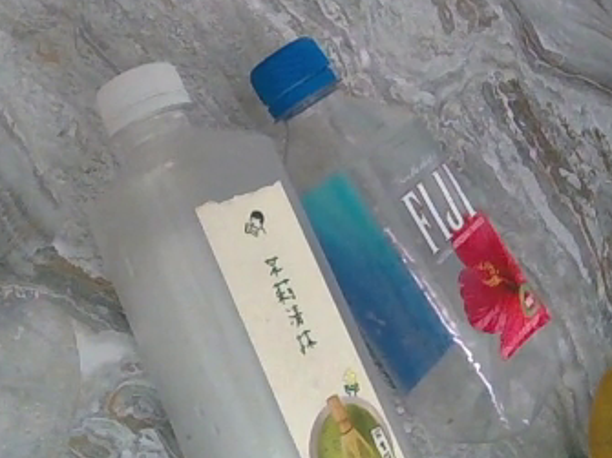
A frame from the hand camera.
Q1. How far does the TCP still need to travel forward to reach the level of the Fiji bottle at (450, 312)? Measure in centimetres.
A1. Around 13.3 centimetres to go.

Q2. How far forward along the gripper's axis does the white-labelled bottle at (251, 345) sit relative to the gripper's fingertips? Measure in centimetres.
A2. About 9.0 centimetres, forward only.

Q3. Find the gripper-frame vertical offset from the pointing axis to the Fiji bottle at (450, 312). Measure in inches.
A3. Move the gripper 3.5 inches down.

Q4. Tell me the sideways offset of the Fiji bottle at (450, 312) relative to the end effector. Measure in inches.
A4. Roughly 3.1 inches right.

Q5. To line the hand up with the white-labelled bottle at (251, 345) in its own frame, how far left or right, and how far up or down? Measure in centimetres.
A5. Move 0.7 centimetres right and 6.7 centimetres down.

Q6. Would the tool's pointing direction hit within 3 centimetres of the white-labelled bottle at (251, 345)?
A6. No

